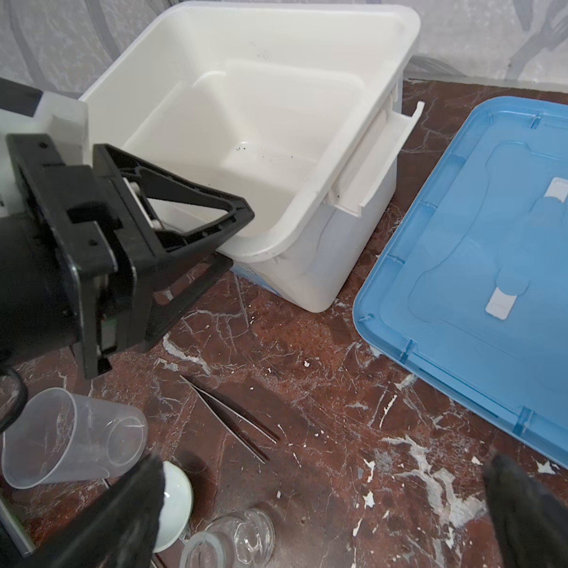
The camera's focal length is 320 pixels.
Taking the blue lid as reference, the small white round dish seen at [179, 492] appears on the left side in the photo.
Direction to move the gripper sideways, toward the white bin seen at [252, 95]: left.
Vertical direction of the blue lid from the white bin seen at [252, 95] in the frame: down
